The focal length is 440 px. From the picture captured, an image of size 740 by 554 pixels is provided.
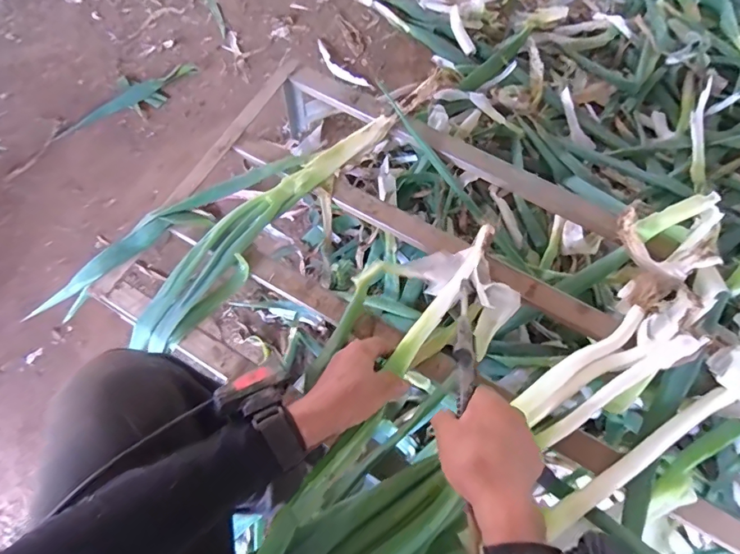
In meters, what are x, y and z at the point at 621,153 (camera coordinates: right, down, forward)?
(0.583, -0.286, 1.022)

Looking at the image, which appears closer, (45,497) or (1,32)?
(45,497)

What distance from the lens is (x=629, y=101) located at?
109.2cm

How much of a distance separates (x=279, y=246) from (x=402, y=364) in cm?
58.3

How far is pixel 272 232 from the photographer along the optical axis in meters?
1.013

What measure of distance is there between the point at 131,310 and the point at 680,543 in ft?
3.216

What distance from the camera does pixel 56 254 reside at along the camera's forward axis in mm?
987

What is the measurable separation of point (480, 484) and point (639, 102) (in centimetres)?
110.9

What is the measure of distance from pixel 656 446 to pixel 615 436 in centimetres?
18.3

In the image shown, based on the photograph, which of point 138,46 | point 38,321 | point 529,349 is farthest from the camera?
point 138,46

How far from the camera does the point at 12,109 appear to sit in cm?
116.1

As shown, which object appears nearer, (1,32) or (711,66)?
(711,66)

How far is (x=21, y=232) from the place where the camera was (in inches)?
39.89

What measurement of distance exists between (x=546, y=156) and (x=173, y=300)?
2.818ft

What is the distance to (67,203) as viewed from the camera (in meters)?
1.032

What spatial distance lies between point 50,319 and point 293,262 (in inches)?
20.46

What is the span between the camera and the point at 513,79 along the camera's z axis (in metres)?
1.131

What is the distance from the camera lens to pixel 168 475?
35.4cm

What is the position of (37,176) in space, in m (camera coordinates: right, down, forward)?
(-0.791, -0.238, 1.048)

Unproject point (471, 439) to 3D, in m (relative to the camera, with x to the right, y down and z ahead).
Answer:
(0.087, 0.139, 0.375)

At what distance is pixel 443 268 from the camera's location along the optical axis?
69.2 centimetres

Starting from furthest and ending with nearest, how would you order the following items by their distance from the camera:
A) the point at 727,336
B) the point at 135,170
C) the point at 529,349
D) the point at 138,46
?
the point at 138,46, the point at 135,170, the point at 529,349, the point at 727,336

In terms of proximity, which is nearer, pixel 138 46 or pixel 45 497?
pixel 45 497
